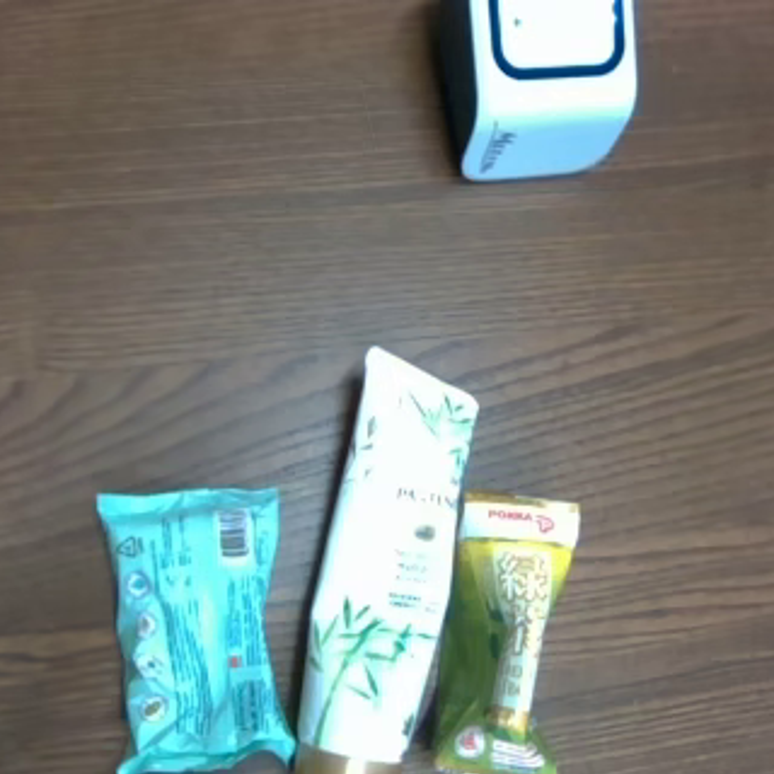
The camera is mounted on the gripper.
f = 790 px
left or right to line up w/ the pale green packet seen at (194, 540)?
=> left
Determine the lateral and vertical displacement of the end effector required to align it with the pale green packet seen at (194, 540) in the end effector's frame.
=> 79 mm to the left, 131 mm down
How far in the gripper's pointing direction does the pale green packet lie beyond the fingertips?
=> around 236 mm
